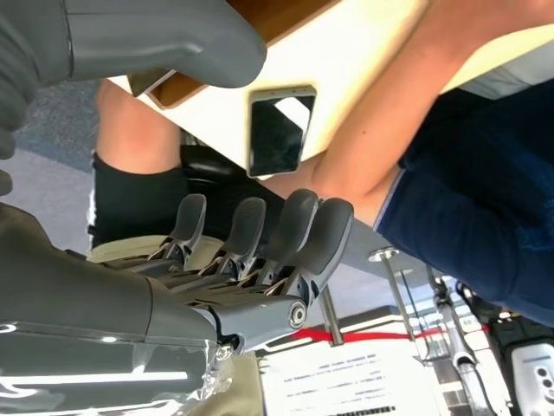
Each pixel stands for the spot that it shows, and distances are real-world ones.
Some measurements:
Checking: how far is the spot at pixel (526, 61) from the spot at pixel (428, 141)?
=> About 174 millimetres, straight-line.
